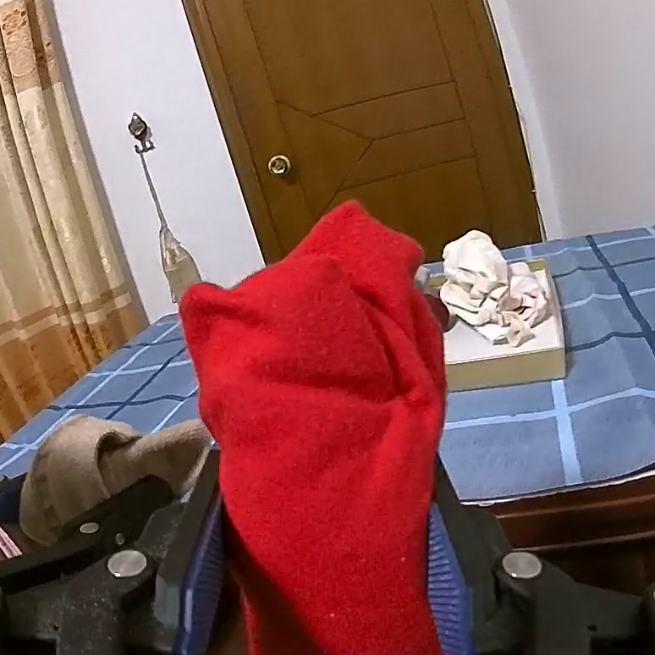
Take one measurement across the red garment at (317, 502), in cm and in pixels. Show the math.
Actual size ≈ 4.1 cm
Opposite edges: (228, 516), (431, 485)
Apparent size = √((431 - 228)² + (516 - 485)²) = 205 px
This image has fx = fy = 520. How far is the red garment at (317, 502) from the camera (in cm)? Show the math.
Distance = focal length × actual size / apparent size = 520 × 4.1 / 205 = 10.4 cm
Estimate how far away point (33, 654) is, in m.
0.062
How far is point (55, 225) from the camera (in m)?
1.366
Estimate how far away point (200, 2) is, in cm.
131.2
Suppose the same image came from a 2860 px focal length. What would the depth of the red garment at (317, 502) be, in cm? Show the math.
Distance = focal length × actual size / apparent size = 2860 × 4.1 / 205 = 57.2 cm
